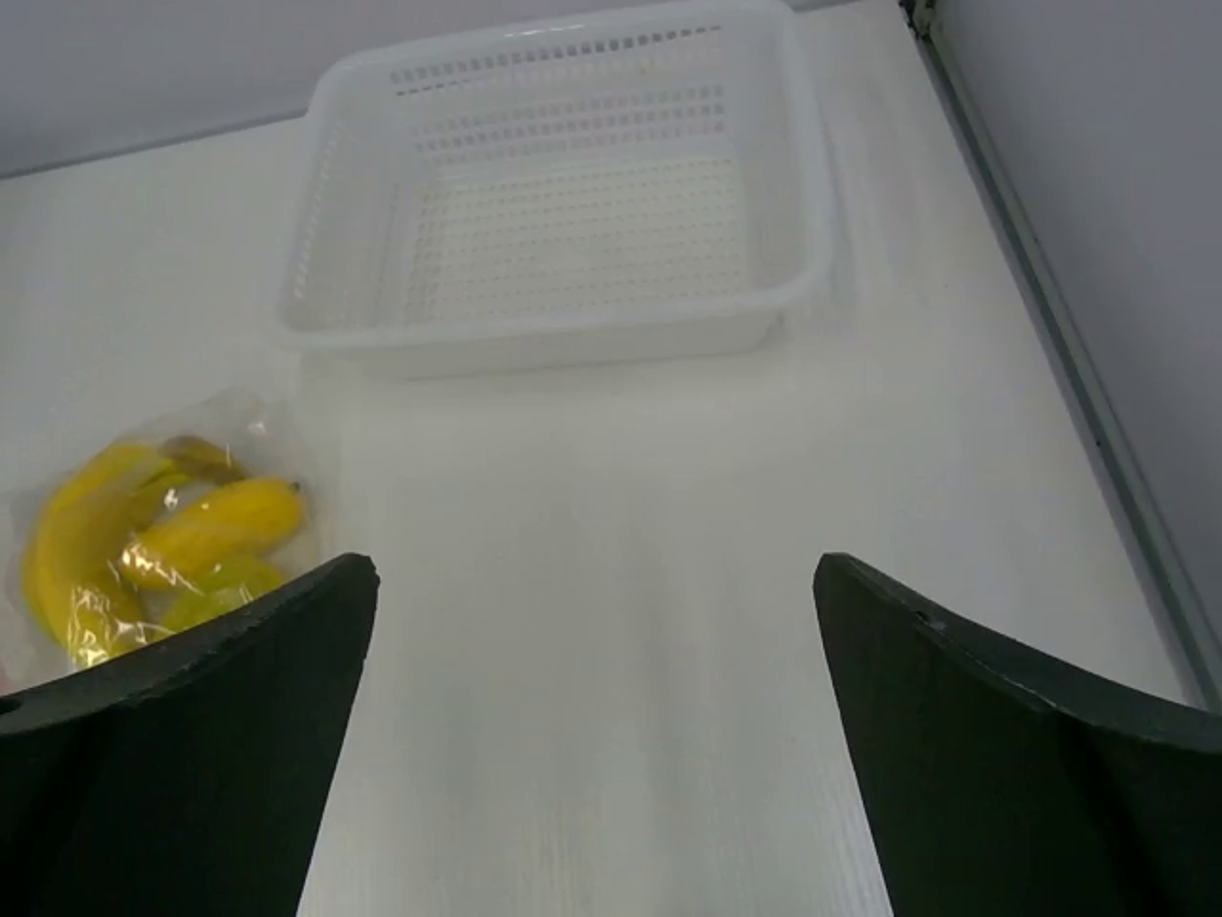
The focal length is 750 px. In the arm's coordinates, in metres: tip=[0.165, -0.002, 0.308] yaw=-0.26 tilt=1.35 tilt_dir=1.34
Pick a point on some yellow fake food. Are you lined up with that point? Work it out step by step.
Yellow fake food: at (249, 516)
Spot straight below the gripper: (684, 744)
Error right in the image: about -0.268 m
Error up in the image: about 0.138 m
Image right, in the arm's axes = (cos(yaw), sin(yaw)) = (cos(-0.26), sin(-0.26)) = (0.966, -0.257)
Image up, in the arm's axes = (-sin(yaw), cos(yaw)) = (0.257, 0.966)
Move = error right * image right + error up * image up = -0.268 * (0.966, -0.257) + 0.138 * (0.257, 0.966) = (-0.223, 0.202) m
Goal = tip + move = (0.165, -0.002) + (-0.223, 0.202) = (-0.058, 0.200) m
Length of the move = sqrt((-0.223)^2 + 0.202^2) = 0.301 m
Lined up (within 0.02 m)? 0.301 >= 0.02, so no
